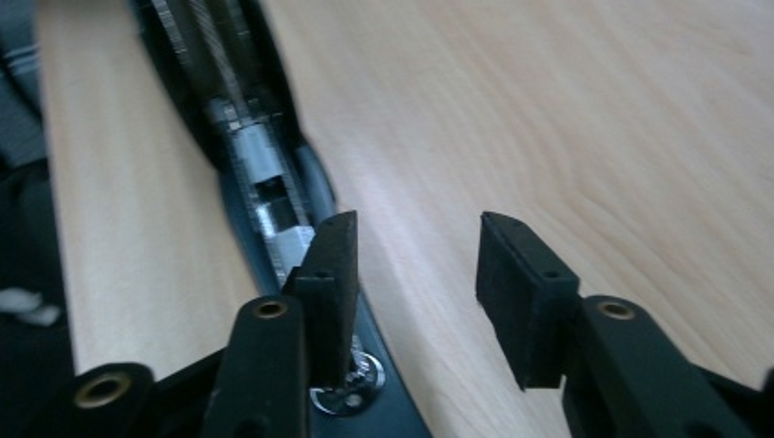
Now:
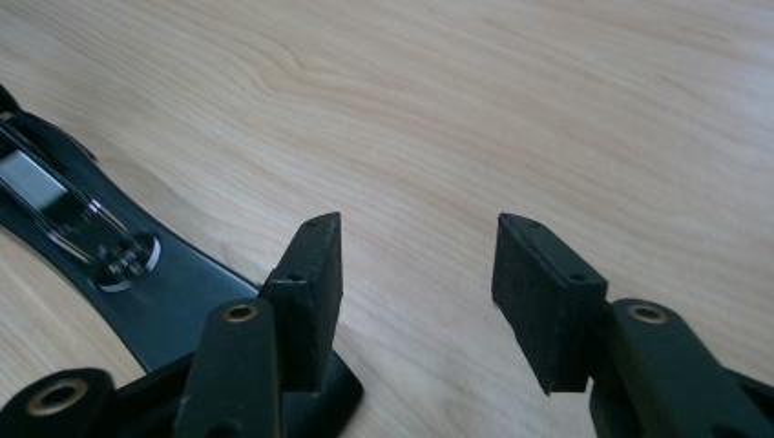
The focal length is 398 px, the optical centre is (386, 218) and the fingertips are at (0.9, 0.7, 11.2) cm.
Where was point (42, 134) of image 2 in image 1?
[308, 166]
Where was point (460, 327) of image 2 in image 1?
out of view
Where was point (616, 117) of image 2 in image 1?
out of view
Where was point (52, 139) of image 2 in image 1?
[313, 175]
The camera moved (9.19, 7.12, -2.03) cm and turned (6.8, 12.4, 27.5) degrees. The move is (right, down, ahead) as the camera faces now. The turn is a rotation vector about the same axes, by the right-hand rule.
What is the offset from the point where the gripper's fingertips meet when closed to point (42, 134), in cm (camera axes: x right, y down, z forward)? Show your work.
In image 1: (308, 166)
Lens distortion: small
Corrected for the turn = (308, 166) rotated by (-6.8, -12.4, -27.5) degrees = (211, 276)
Shift in x = 211 - 42 = 169 px
Pixels from centre = 211 - 386 = -175 px
Depth = (focal length * move right - pixels from centre * move ahead) / shift = (398 * 9.19 - (-175) * (-2.03)) / 169 = (3657.62 - 355.25) / 169 = 3302.37 / 169 = 19.5 cm
Right of the camera ~ -17.0 cm
Down from the camera ~ -4.2 cm
From the fingertips = (right, down, depth) - fingertips = (-17.0, -4.2, 19.5) - (0.9, 0.7, 11.2) = (-17.9, -4.9, 8.3) cm
Would closing now pinch that exact spot? no
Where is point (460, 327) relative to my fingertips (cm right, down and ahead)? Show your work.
In image 1: out of view, so can't triangulate
Depth by eye ~ 15.8 cm
Right of the camera = (x - centre x) * depth / focal length = (460 - 386) * 15.8 / 398 = 2.9 cm
Down from the camera = (y - centre y) * depth / focal length = (327 - 218) * 15.8 / 398 = 4.3 cm
From the fingertips = (right, down, depth) - fingertips = (2.9, 4.3, 15.8) - (0.9, 0.7, 11.2) = (2.0, 3.6, 4.6) cm
Would closing now pinch that exact spot? no
